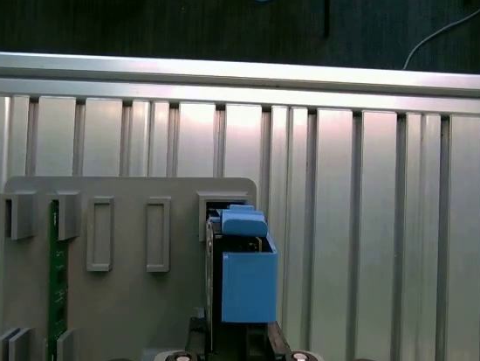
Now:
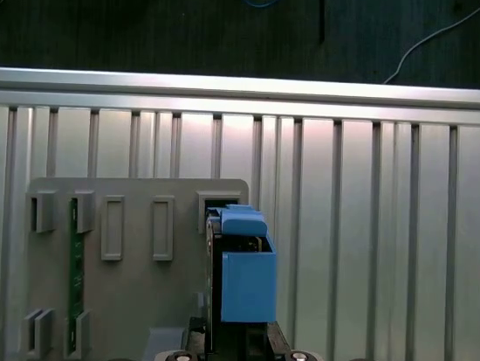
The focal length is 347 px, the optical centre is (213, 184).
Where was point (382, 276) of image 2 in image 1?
[408, 288]
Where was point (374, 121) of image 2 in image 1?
[399, 113]
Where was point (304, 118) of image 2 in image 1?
[319, 108]
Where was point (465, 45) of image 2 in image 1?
[475, 39]
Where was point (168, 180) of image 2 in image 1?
[163, 179]
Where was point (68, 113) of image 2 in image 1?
[50, 103]
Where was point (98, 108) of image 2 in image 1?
[84, 98]
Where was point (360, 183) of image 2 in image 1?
[382, 182]
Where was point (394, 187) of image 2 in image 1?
[421, 187]
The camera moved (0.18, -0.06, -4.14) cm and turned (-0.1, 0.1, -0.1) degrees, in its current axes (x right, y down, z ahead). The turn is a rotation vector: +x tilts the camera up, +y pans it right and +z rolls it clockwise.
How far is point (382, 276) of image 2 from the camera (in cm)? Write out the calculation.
Same point in image 1: (408, 288)
Lens distortion: small
Corrected for the turn = (408, 288) rotated by (0.1, -0.1, 0.1) degrees = (407, 288)
Disparity in x = 407 - 382 = 25 px
Pixels from centre = 407 - 213 = 194 px
Depth = (focal length × move right - pixels from centre × move ahead) / disparity = (347 × 0.18 - 194 × (-4.14)) / 25 = (62.46 - (-803.16)) / 25 = 865.62 / 25 = 34.6 cm
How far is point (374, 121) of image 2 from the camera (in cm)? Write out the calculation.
Same point in image 1: (399, 113)
Lens distortion: small
Corrected for the turn = (399, 113) rotated by (0.1, -0.1, 0.1) degrees = (398, 113)
Disparity in x = 398 - 374 = 24 px
Pixels from centre = 398 - 213 = 185 px
Depth = (focal length × move right - pixels from centre × move ahead) / disparity = (347 × 0.18 - 185 × (-4.14)) / 24 = (62.46 - (-765.9)) / 24 = 828.36 / 24 = 34.5 cm
